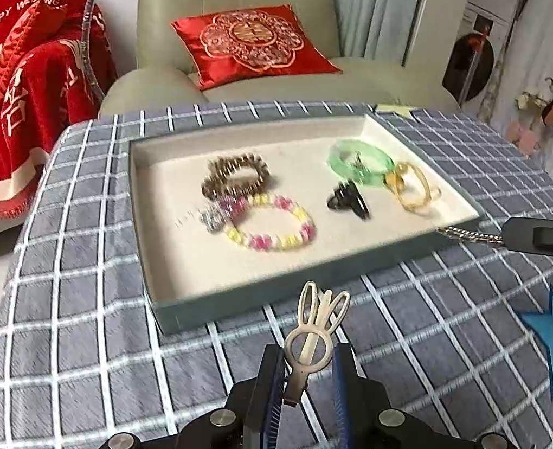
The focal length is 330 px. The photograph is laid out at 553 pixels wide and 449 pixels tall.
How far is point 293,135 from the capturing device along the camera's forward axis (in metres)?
0.387

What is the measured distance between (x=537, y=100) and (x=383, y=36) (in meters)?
1.349

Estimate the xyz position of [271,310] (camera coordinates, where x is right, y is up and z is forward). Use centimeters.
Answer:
(-0.4, -5.7, 21.8)

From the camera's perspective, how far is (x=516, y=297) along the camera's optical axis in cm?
24.1

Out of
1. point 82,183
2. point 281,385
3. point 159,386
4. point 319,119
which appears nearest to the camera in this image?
point 281,385

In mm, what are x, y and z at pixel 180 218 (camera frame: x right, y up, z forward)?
(-81, 6, 274)

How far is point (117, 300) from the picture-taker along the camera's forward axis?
0.705 feet

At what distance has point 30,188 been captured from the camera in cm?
70.1

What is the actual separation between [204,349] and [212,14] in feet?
3.557

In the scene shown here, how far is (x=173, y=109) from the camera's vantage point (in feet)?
1.478

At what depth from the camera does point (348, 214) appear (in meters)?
0.296

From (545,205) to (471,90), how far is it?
6.193 ft

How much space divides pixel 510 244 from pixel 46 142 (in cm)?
92.9

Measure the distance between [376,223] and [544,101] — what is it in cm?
223.9

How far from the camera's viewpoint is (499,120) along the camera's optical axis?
2.041 metres

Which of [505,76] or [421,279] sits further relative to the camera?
[505,76]

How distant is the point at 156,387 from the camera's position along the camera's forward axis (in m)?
0.171

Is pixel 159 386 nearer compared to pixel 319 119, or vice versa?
pixel 159 386

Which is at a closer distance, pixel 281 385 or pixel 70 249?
pixel 281 385

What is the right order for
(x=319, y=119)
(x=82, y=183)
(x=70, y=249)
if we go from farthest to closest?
1. (x=319, y=119)
2. (x=82, y=183)
3. (x=70, y=249)

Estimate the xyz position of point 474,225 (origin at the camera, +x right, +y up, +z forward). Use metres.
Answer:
(0.182, 0.004, 0.271)

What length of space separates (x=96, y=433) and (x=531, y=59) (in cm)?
271.4

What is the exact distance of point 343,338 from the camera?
0.671 feet
